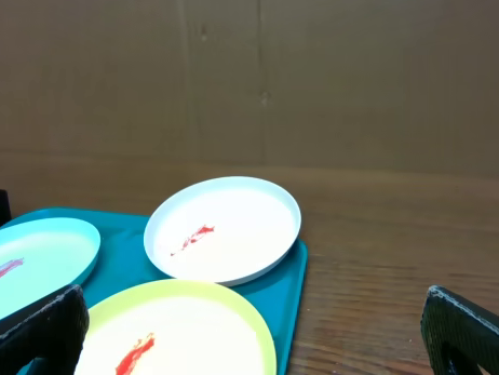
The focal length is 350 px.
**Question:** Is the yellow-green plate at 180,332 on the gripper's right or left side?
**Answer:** left

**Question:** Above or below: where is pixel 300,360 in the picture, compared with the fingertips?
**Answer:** below

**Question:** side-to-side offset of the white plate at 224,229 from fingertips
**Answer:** 1.5 in left

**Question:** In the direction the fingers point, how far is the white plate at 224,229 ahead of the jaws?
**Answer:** 11.7 in

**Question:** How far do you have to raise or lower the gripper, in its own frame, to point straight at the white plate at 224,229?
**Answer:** 6.5 in down

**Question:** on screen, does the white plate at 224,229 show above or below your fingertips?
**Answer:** above

